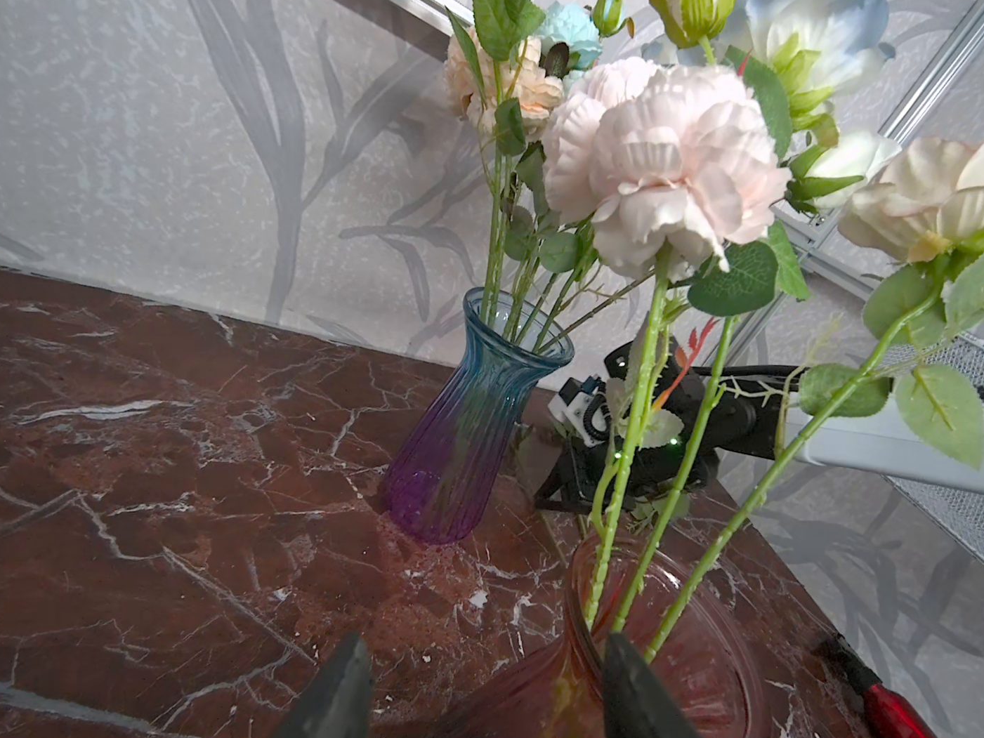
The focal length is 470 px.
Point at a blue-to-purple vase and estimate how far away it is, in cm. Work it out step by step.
Position in the image: (470, 439)
Endpoints: (408, 535), (530, 305)
Apparent size = √((530 - 408)² + (535 - 305)²) = 260 px
Physical size ≈ 23.0 cm
Depth = focal length · physical size / apparent size = 470 · 23.0 / 260 = 41.6 cm
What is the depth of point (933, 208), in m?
0.24
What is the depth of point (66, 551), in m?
0.33
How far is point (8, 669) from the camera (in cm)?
27.0
